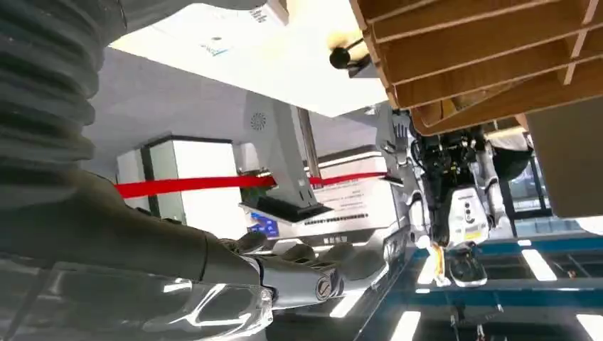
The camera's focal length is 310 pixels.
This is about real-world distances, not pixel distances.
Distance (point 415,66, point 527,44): 0.057 metres
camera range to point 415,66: 0.185 metres
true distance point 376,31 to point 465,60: 0.058 metres
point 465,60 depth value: 0.174 metres
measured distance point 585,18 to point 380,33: 0.102 metres
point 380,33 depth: 0.154 metres
